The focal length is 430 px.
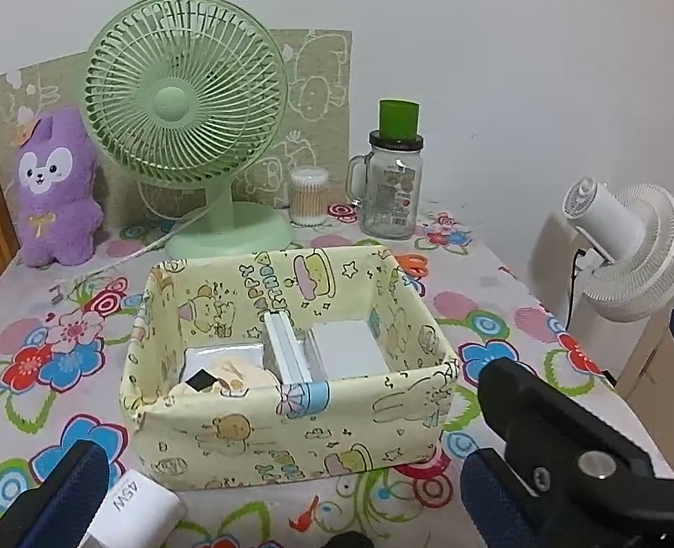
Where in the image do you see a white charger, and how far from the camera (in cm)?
[139, 515], 20.9 cm

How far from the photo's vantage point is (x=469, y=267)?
21.30 inches

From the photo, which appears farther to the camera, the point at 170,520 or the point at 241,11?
the point at 241,11

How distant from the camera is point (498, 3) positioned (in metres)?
0.586

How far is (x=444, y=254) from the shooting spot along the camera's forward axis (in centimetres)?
56.6

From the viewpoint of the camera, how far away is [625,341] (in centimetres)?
121.8

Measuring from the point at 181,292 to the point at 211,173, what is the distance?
0.534 feet

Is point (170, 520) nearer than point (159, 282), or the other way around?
point (170, 520)

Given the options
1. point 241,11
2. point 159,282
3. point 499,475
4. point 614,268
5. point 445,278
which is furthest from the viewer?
point 614,268

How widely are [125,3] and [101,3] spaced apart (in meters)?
0.036

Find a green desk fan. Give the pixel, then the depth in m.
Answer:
(184, 116), 0.370 m

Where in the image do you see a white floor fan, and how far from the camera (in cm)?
(630,249), 66.6 cm

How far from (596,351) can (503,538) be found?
139.7 cm

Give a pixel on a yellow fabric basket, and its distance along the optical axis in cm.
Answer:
[277,428], 22.2 cm

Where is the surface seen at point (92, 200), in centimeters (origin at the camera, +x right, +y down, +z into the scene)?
(-33.4, -11.1, 51.4)

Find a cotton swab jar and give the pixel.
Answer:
[309, 193]

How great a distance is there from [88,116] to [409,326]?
1.252ft

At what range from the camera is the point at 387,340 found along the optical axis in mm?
337

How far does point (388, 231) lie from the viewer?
0.586m

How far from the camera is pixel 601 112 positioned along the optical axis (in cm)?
74.4

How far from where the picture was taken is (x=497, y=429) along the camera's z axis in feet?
0.318

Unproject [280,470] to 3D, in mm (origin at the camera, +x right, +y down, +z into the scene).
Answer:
(-34, 127, 252)

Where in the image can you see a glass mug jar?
[391, 185]
